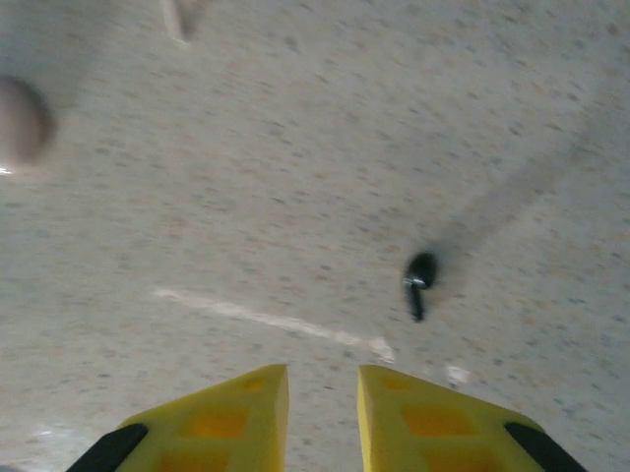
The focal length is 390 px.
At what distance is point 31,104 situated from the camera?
0.191 meters

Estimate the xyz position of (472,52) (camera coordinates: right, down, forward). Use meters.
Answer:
(0.060, -0.073, 0.148)

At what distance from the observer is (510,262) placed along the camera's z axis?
0.525 feet

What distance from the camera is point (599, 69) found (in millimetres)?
139

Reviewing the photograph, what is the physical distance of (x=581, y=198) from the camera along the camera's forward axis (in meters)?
0.149

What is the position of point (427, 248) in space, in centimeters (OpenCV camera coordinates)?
(4.8, 0.4, 16.7)

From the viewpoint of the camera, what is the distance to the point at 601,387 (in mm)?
162

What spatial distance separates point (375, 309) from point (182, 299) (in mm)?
100

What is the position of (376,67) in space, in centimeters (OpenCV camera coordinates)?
(2.5, -7.1, 15.7)

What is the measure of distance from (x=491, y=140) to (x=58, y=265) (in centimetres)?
23.2

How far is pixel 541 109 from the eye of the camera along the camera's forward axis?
14.6cm

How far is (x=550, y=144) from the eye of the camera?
0.485ft

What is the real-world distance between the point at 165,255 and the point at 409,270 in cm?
12.2

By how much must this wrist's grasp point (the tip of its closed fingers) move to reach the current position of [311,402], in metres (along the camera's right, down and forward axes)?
(-0.004, 0.049, 0.103)

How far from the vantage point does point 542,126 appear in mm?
147

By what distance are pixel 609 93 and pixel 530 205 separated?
0.047 meters

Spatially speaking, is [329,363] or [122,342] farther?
[122,342]

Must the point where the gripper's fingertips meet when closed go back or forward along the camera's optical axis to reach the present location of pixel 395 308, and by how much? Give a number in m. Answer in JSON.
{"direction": "forward", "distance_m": 0.083}

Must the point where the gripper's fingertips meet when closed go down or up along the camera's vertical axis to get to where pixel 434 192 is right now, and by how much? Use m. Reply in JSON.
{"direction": "up", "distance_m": 0.055}

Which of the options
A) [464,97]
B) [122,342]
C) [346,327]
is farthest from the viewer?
[122,342]

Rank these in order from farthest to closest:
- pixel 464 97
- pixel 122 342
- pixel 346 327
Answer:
pixel 122 342 → pixel 346 327 → pixel 464 97

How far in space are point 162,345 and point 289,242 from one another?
0.097m

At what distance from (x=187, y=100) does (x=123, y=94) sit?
0.114ft

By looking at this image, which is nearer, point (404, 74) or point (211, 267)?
point (404, 74)

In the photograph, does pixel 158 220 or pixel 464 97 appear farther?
pixel 158 220

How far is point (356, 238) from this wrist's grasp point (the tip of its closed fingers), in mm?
89

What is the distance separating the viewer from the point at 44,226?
8.41 inches
